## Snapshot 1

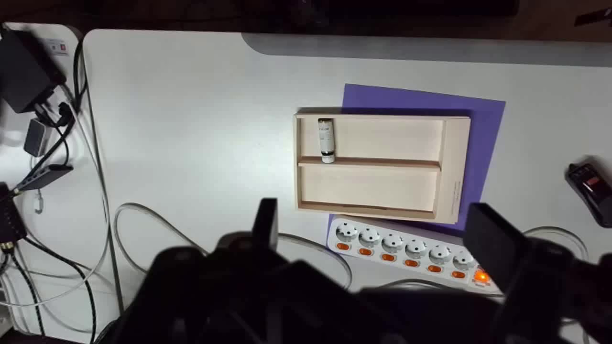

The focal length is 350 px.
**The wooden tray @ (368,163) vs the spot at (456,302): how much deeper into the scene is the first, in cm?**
53.0

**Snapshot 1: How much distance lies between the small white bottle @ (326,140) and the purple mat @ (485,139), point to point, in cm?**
26.4

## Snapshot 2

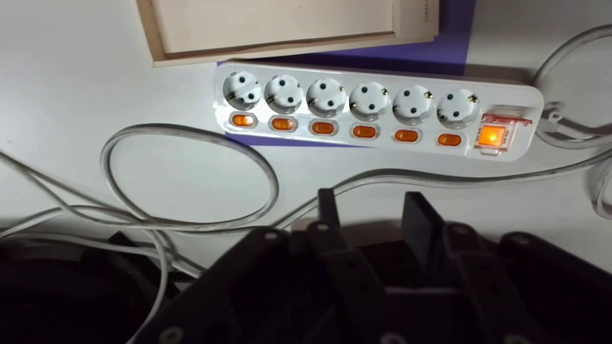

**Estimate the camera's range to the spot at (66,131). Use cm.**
43.4

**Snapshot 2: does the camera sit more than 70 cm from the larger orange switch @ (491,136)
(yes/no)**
no

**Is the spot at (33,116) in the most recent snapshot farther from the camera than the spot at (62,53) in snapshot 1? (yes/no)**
no

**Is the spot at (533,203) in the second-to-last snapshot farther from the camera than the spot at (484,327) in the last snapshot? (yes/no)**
yes

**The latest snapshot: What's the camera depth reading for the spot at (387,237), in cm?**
44.7

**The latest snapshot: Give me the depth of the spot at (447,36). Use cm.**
34.5

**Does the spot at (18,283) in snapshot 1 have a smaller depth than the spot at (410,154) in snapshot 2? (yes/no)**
no

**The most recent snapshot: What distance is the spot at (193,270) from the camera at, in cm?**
49.6

